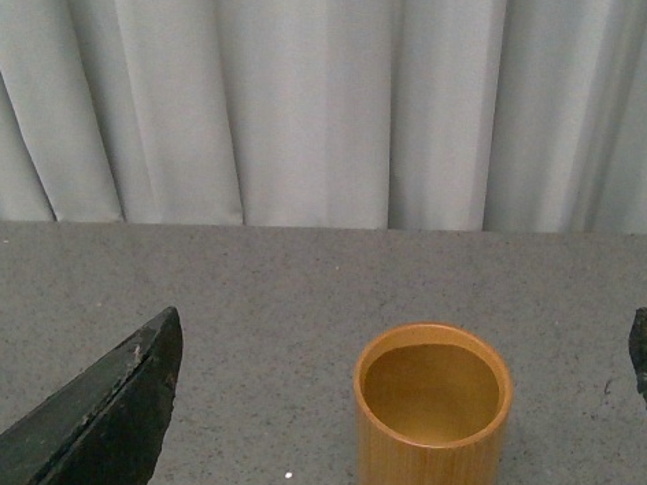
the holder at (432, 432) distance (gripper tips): 0.273 m.
